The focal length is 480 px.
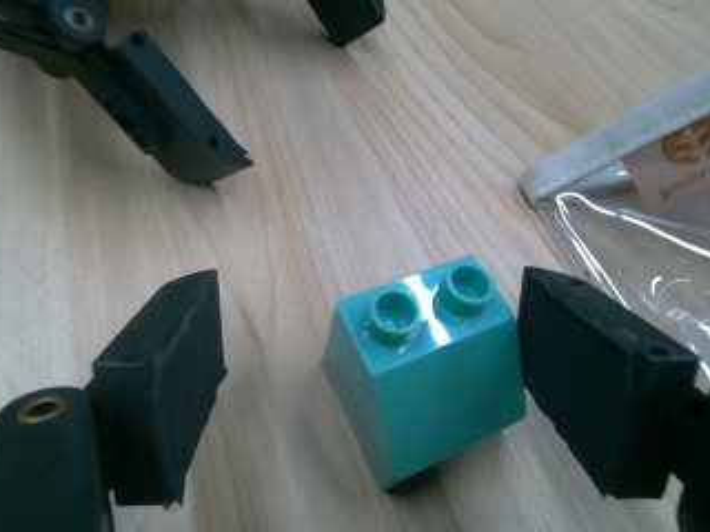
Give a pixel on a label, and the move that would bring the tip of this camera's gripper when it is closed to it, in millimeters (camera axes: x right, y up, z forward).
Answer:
(708, 151), offset (82, 34, 7)

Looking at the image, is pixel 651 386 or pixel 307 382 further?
pixel 307 382

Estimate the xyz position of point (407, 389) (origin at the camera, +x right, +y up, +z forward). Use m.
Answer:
(0.009, -0.022, 0.087)

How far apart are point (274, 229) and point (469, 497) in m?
0.081

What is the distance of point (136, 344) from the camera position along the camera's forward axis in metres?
0.063

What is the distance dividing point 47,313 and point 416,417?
0.087 metres

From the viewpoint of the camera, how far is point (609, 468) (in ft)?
0.222

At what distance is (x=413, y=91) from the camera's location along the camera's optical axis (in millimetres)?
174

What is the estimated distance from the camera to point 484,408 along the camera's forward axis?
9.5 centimetres

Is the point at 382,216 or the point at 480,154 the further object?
the point at 480,154

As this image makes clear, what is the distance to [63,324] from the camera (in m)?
0.109

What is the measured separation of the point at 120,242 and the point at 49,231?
19 mm

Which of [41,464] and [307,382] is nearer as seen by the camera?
[41,464]

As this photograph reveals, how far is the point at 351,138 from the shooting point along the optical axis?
15.7 cm

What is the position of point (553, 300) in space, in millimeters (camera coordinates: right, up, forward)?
(31, -5, 78)

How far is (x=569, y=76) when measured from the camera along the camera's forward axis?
19.3 centimetres

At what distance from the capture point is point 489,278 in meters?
0.093

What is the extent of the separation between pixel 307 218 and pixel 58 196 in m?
0.068
